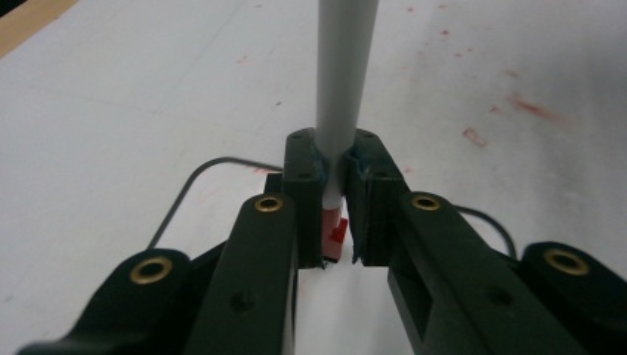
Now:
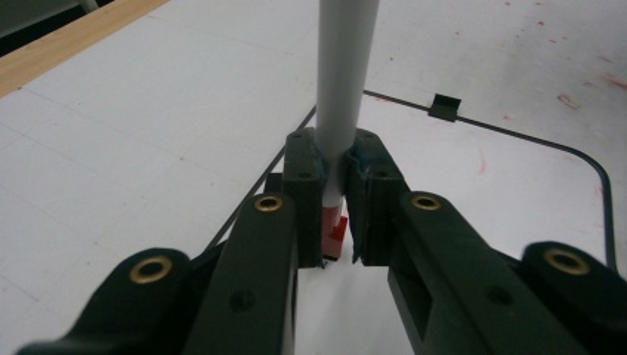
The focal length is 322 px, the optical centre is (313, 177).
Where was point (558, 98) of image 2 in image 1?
[464, 134]
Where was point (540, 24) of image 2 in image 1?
[444, 34]
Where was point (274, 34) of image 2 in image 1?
[141, 85]
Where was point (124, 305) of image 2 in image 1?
on the gripper
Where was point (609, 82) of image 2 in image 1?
[516, 104]
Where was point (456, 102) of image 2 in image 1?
hidden
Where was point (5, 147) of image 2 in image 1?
out of view
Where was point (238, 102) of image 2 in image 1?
[89, 195]
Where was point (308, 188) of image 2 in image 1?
on the gripper
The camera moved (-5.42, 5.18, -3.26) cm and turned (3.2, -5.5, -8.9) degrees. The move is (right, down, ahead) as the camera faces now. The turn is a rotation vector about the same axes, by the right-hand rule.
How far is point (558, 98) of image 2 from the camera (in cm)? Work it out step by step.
Same point in image 1: (464, 134)
Lens distortion: small
With the camera's turn undone = (464, 134) rotated by (-3.2, 5.5, 8.9) degrees = (507, 178)
Disparity in y = 178 - 98 = 80 px
Pixels from centre = 178 - 177 = 1 px
Depth = (focal length * move down - pixels from centre * move ahead) / disparity = (322 * 5.18 - 1 * (-3.26)) / 80 = (1667.96 - (-3.26)) / 80 = 1671.22 / 80 = 20.9 cm
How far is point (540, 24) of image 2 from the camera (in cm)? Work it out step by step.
Same point in image 1: (444, 34)
Lens distortion: small
With the camera's turn undone = (444, 34) rotated by (-3.2, 5.5, 8.9) degrees = (498, 73)
Disparity in y = 73 - 24 = 49 px
Pixels from centre = 73 - 177 = -104 px
Depth = (focal length * move down - pixels from centre * move ahead) / disparity = (322 * 5.18 - (-104) * (-3.26)) / 49 = (1667.96 - 339.04) / 49 = 1328.92 / 49 = 27.1 cm
